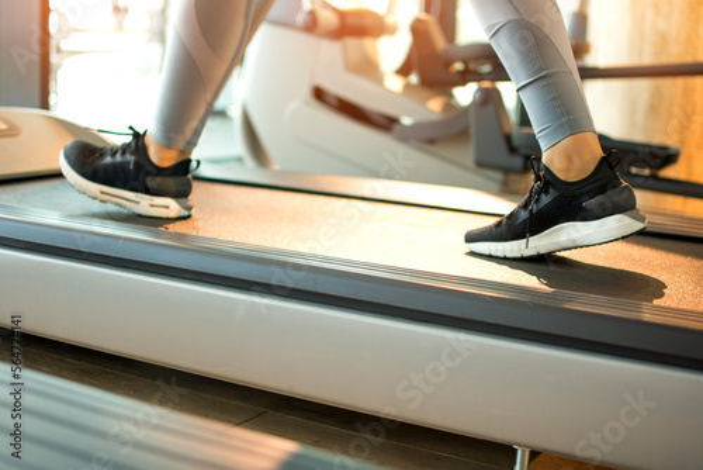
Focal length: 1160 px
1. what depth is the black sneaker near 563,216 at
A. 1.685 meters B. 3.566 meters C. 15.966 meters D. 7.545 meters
A.
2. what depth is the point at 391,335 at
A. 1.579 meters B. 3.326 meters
A.
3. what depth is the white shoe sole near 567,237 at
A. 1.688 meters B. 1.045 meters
A.
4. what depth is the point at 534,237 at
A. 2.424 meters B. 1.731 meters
B.
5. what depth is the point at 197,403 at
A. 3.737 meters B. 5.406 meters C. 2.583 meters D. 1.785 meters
D.
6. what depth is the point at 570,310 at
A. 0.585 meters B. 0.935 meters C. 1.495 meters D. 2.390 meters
C.
